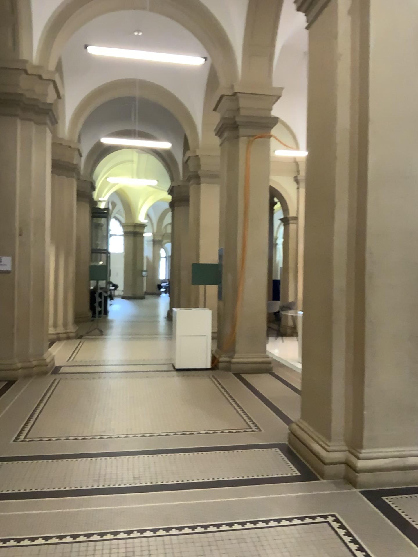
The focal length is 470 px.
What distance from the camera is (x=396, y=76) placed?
3.66 meters

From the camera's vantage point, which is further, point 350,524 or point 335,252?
point 335,252

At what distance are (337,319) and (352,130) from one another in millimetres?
1547

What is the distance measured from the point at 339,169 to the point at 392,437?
7.19 feet

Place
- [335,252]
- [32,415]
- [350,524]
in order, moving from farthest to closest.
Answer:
[32,415]
[335,252]
[350,524]

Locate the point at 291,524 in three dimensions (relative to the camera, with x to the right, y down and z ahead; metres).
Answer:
(0.52, 1.59, 2.99)

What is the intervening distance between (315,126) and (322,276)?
4.30ft

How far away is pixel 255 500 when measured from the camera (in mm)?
3285

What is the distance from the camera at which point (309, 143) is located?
4.12 metres

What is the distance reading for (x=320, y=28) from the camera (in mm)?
4020

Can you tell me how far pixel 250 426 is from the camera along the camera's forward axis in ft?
15.6

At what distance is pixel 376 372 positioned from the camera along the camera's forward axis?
371cm

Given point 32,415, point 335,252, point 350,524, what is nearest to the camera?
point 350,524

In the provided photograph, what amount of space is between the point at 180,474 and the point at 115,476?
1.67 ft

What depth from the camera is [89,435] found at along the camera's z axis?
445cm

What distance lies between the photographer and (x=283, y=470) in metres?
3.79

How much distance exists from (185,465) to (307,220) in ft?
7.77

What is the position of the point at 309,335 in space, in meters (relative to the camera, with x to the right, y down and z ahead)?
(0.88, 0.51, 4.12)

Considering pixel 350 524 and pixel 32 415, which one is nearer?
pixel 350 524

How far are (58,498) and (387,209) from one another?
3234 mm

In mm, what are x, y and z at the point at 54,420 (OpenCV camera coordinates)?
(-1592, 1466, 4777)

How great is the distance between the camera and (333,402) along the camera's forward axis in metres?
3.86
